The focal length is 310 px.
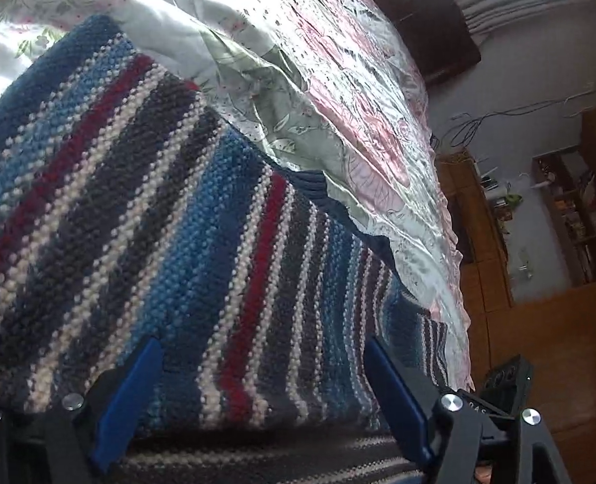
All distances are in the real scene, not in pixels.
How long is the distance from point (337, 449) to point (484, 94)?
2.21 meters

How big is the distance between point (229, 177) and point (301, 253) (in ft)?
0.22

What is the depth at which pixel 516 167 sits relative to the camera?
2.12m

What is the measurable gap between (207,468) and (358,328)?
16.0 centimetres

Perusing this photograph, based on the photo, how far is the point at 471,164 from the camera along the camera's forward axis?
77.64 inches

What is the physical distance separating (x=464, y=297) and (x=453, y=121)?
46.47 inches

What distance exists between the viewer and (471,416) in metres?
0.07

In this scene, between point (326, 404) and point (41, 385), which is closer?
point (41, 385)

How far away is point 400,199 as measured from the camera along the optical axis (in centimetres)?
40.9

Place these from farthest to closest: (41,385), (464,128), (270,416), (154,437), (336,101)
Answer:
1. (464,128)
2. (336,101)
3. (270,416)
4. (154,437)
5. (41,385)

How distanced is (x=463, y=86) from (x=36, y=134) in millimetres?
2151

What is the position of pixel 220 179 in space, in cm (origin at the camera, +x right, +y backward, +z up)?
(-3.9, -15.4, 3.3)

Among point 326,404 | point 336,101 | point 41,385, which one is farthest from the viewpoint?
point 336,101

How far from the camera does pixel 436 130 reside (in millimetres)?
1922

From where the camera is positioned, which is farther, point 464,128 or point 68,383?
point 464,128

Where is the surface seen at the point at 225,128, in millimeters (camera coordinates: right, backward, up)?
(-38, -159, 63)

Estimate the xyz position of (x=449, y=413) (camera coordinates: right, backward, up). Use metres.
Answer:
(0.043, -0.068, -0.045)

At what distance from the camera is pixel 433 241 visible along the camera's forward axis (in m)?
0.52

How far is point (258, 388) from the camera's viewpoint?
0.13 metres

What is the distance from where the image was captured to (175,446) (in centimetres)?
9.2

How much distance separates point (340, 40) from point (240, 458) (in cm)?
67.0

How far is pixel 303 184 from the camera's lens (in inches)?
9.59

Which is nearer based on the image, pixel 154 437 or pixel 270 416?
pixel 154 437
